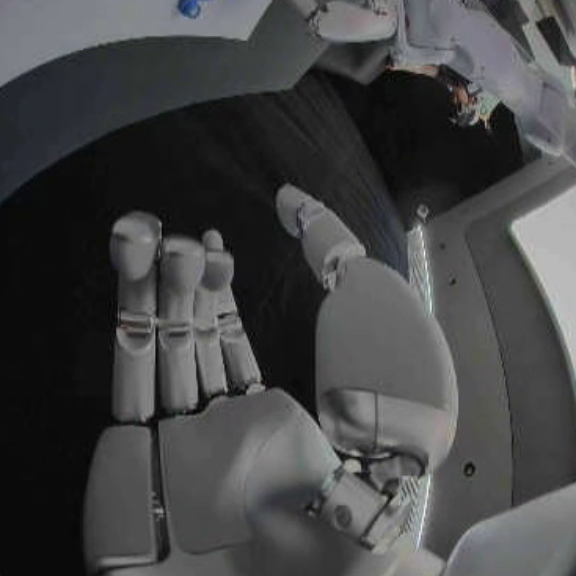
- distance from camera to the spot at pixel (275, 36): 31 cm.
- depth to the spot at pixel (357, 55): 94 cm.
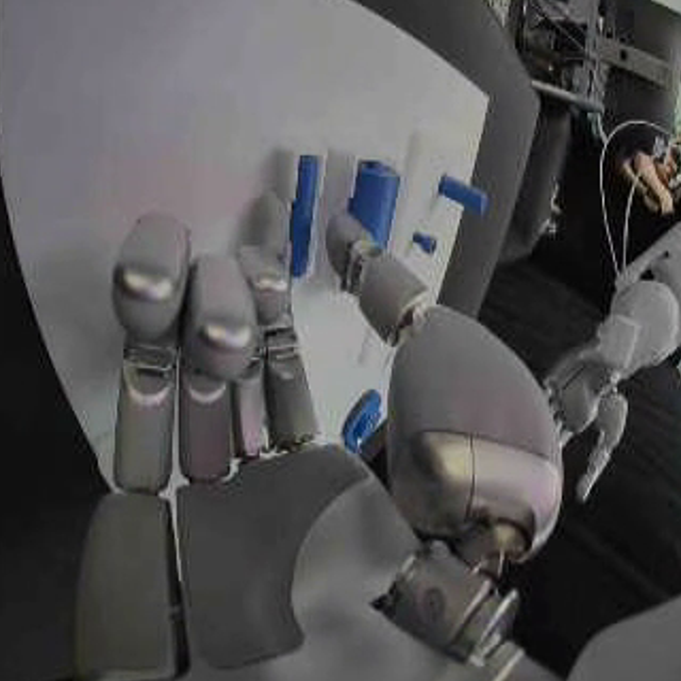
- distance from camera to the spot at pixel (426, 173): 21 cm.
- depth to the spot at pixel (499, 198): 45 cm.
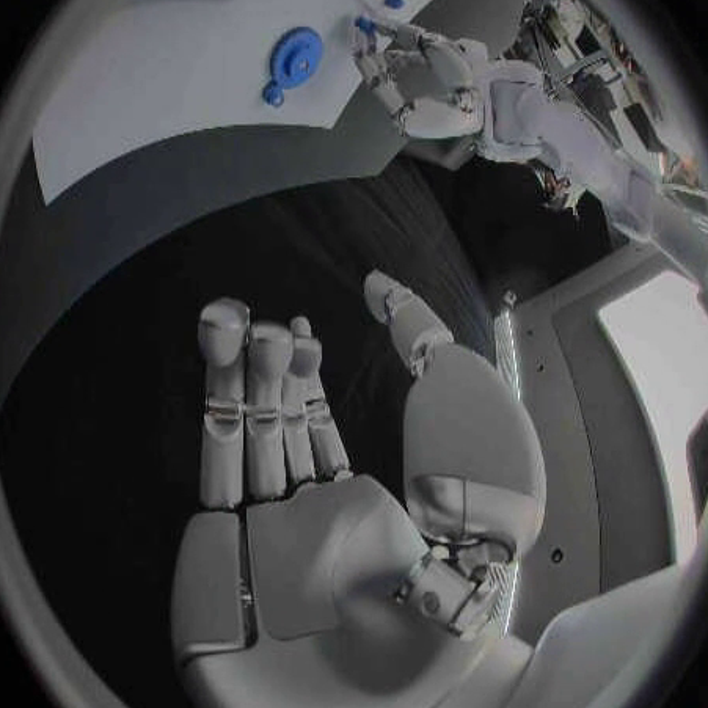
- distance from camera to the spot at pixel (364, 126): 35 cm.
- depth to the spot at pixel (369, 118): 34 cm.
